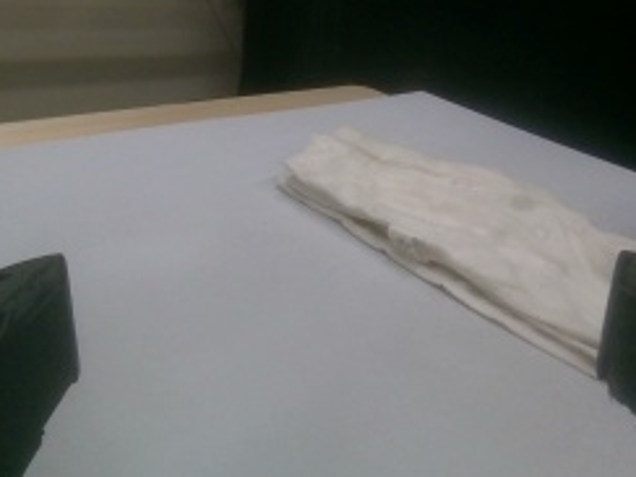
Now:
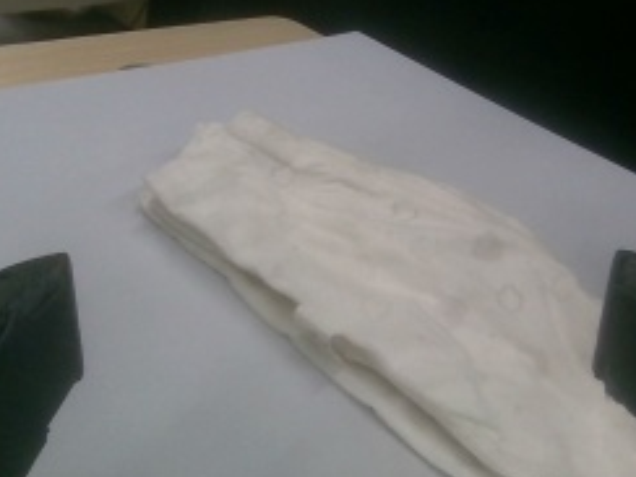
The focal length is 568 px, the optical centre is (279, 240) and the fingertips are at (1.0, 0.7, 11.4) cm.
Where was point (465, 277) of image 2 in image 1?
[506, 218]
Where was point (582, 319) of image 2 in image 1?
[594, 245]
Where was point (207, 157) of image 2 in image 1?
[322, 153]
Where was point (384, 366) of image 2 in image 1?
[449, 258]
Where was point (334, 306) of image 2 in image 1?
[414, 226]
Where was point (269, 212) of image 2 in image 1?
[366, 185]
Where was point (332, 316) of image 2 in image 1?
[412, 230]
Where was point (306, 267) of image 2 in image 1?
[393, 210]
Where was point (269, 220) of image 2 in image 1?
[366, 189]
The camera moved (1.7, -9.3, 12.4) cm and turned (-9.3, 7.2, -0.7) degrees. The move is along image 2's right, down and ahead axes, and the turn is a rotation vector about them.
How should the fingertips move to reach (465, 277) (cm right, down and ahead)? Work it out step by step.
Same point in image 1: (506, 218)
Lens distortion: small
Without the rotation = (506, 218) rotated by (9.3, -7.2, 0.7) degrees = (431, 129)
Parallax in y = 129 - 277 = -148 px
Pixels from centre = 129 - 240 = -111 px
Depth = (focal length * move down - pixels from centre * move ahead) / parallax = (568 * (-9.3) - (-111) * 12.4) / (-148) = (-5282.4 - (-1376.4)) / (-148) = -3906 / (-148) = 26.4 cm
Right of the camera = (x - centre x) * depth / focal length = (465 - 279) * 26.4 / 568 = 8.6 cm
Down from the camera = (y - centre y) * depth / focal length = (277 - 240) * 26.4 / 568 = 1.7 cm
From the fingertips = (right, down, depth) - fingertips = (8.6, 1.7, 26.4) - (1.0, 0.7, 11.4) = (7.6, 1.0, 15.0) cm
Between the fingers? no
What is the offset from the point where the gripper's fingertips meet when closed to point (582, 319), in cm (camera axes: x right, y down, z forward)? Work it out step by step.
Same point in image 1: (594, 245)
Lens distortion: small
Without the rotation = (594, 245) rotated by (9.3, -7.2, 0.7) degrees = (510, 158)
Parallax in y = 158 - 319 = -161 px
Pixels from centre = 158 - 240 = -82 px
Depth = (focal length * move down - pixels from centre * move ahead) / parallax = (568 * (-9.3) - (-82) * 12.4) / (-161) = (-5282.4 - (-1016.8)) / (-161) = -4265.6 / (-161) = 26.5 cm
Right of the camera: about 14.3 cm
Down from the camera: about 3.7 cm
From the fingertips = (right, down, depth) - fingertips = (14.3, 3.7, 26.5) - (1.0, 0.7, 11.4) = (13.3, 3.0, 15.1) cm
Between the fingers? no
